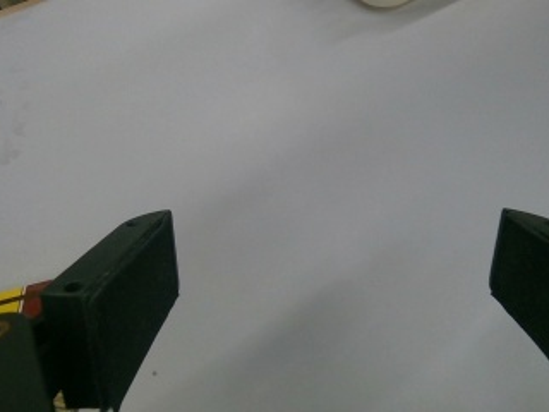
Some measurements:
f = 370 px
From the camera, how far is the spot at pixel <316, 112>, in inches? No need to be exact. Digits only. 8
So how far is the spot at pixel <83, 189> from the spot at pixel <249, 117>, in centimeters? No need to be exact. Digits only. 10
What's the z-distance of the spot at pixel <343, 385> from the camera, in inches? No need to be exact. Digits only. 5
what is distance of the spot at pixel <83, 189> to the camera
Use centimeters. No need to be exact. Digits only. 20
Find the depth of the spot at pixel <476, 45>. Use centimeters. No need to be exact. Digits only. 23
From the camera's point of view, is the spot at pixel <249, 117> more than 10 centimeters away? yes
